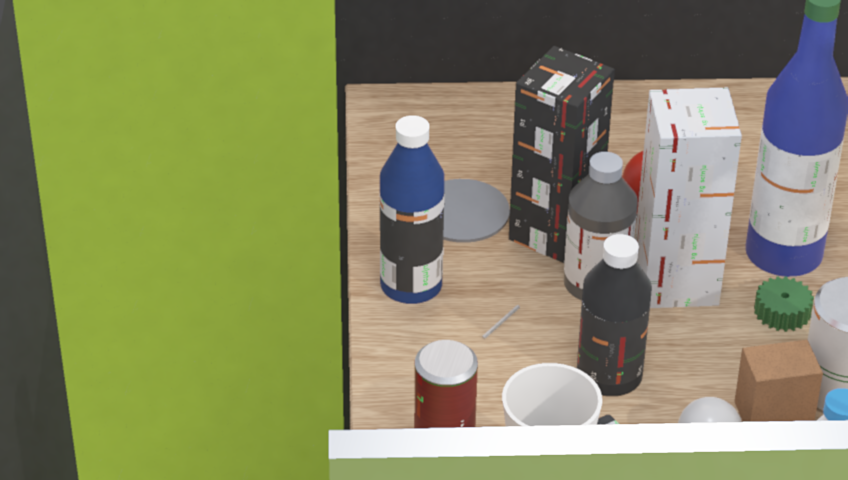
Input: quick check: the bottle at pixel column 411, row 217 or the point at column 452, row 59 closer to cam?
Output: the bottle at pixel column 411, row 217
Input: Tell me the distance from the camera to the box at pixel column 778, row 383. Answer in metres.
Output: approx. 1.94 meters
Input: Roughly how far is the bottle at pixel column 411, row 217 from the box at pixel column 778, row 383 in the actual scene, in metres?
Output: approx. 0.37 meters
Input: Could you tell me how far apart the point at column 435, row 240 and the point at column 490, row 323 really are, in metres?
Output: approx. 0.10 meters
